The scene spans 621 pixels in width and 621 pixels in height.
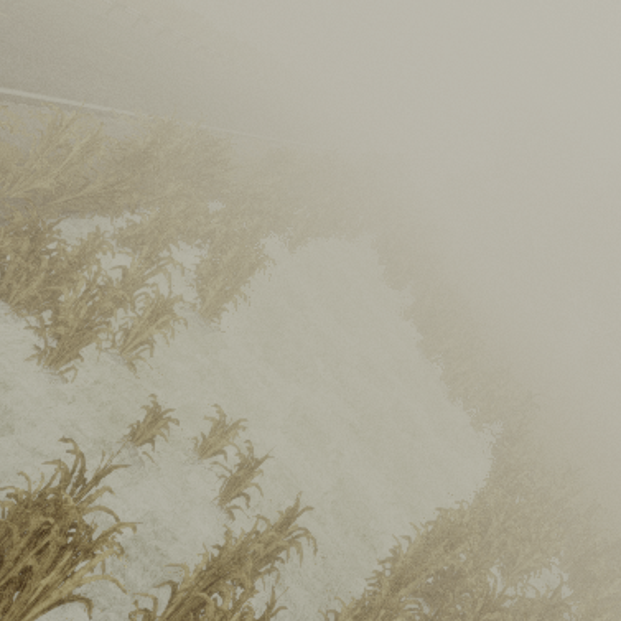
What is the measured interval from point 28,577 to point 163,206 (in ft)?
25.5

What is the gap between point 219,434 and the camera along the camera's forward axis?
368 inches

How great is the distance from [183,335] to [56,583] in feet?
23.1

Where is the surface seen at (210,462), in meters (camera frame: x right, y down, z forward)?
(-1.68, 2.58, 10.40)

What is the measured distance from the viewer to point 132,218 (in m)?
13.8

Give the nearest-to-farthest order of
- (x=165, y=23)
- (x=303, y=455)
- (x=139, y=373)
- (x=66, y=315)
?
(x=66, y=315) < (x=139, y=373) < (x=303, y=455) < (x=165, y=23)

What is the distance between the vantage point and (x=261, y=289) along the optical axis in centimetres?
1685

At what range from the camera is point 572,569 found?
49.9 ft

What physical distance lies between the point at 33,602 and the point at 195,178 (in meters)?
12.4

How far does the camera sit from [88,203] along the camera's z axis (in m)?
11.2

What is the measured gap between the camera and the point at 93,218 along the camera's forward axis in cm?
1245

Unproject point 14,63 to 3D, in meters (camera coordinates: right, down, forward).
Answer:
(-7.42, -6.36, 13.86)

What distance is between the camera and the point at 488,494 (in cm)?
1482

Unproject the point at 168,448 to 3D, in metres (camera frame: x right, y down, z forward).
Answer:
(-2.29, 2.23, 9.97)

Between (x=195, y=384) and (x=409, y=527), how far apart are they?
596 cm

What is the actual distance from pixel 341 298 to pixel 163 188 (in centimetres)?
922

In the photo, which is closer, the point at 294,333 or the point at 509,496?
the point at 509,496

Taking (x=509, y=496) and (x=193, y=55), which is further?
(x=193, y=55)

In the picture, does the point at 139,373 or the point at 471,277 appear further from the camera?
the point at 471,277

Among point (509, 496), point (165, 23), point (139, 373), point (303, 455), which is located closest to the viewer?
point (139, 373)
